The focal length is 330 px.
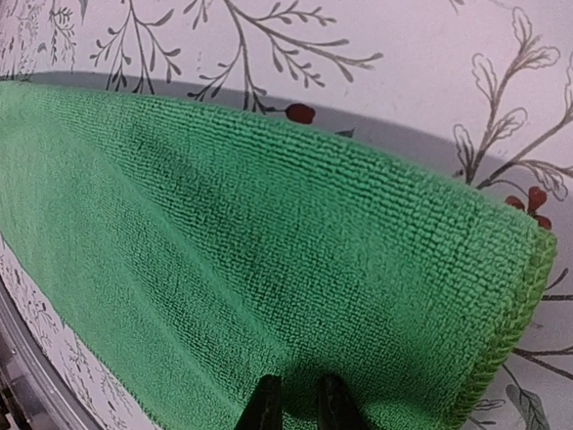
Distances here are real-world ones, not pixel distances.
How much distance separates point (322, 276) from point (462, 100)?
57mm

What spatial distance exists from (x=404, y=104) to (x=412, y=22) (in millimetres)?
21

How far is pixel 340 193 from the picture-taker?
0.269 ft

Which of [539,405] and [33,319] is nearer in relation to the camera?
[539,405]

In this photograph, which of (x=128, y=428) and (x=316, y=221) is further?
(x=128, y=428)

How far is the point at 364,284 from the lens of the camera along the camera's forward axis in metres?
0.08

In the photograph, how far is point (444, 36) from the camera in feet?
0.21

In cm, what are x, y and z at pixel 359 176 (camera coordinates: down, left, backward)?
(-0.9, -1.7, -7.8)

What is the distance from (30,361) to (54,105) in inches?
13.62

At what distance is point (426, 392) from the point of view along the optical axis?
76 mm

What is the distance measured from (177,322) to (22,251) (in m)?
0.21

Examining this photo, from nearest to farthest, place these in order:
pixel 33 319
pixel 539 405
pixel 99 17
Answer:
pixel 539 405, pixel 99 17, pixel 33 319

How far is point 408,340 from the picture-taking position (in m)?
0.08

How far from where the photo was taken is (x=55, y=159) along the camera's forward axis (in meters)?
0.17

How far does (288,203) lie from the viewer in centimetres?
9.0

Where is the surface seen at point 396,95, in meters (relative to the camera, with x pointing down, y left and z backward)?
(-0.029, -0.026, -0.073)

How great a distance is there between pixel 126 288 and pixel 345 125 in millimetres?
122

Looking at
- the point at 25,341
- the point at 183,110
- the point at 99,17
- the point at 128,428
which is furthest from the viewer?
the point at 25,341

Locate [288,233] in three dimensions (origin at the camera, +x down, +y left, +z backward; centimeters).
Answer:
(0.5, -0.1, -9.2)

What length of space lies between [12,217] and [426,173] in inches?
12.60

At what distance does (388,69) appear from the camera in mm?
73

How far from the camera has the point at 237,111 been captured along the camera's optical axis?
0.09 meters

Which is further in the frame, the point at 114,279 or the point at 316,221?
the point at 114,279
